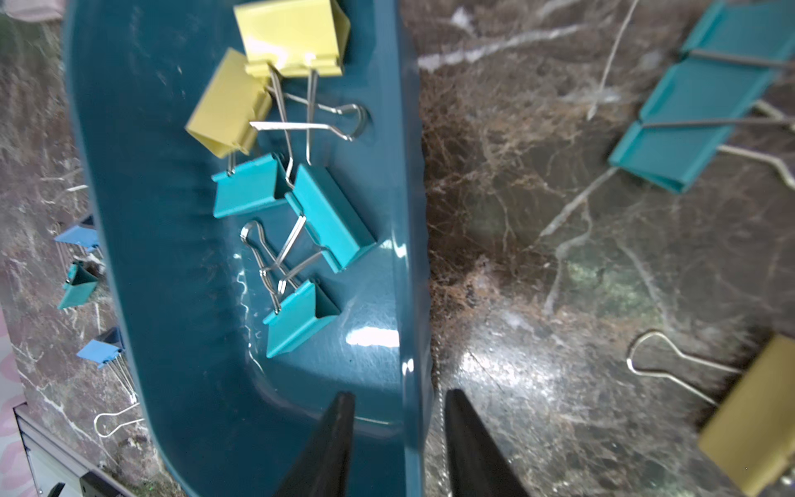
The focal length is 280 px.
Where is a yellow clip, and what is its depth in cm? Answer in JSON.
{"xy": [236, 100], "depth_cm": 13.8}
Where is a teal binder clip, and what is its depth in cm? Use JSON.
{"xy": [81, 283], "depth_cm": 27.7}
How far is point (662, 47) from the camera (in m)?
0.100
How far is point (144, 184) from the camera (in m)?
0.146
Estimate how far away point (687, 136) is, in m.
0.090
